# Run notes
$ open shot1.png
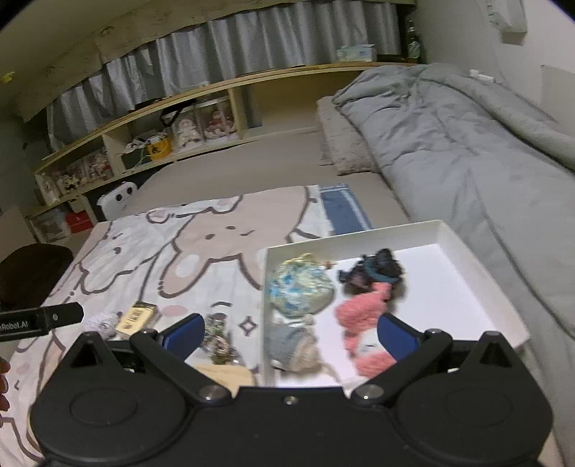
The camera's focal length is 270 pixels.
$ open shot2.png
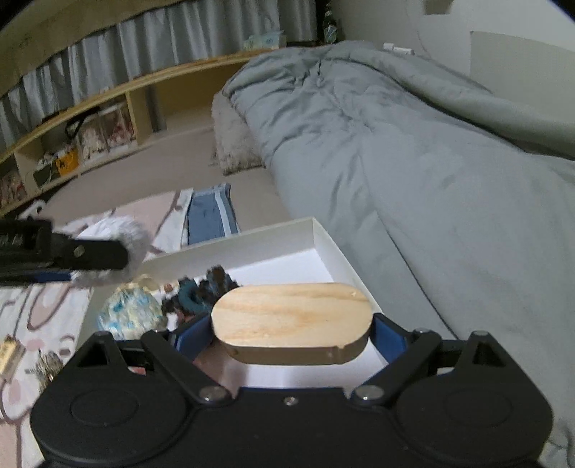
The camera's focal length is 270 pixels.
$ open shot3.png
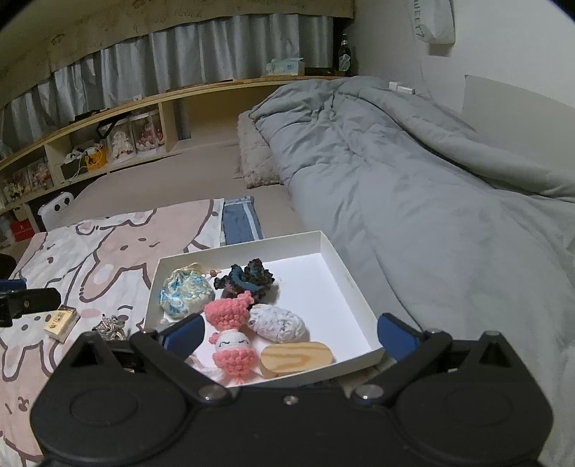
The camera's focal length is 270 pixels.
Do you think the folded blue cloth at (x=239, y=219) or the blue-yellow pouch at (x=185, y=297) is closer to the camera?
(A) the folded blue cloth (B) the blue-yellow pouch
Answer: (B) the blue-yellow pouch
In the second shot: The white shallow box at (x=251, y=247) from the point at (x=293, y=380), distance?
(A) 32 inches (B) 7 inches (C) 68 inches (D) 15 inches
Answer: (B) 7 inches
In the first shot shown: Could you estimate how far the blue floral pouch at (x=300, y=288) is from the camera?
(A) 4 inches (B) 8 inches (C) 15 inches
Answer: (C) 15 inches
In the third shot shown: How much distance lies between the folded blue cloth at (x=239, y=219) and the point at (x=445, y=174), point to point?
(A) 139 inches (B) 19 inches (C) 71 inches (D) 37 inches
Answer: (B) 19 inches
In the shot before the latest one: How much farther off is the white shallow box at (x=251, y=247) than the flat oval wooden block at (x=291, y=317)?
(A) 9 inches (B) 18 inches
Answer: (A) 9 inches
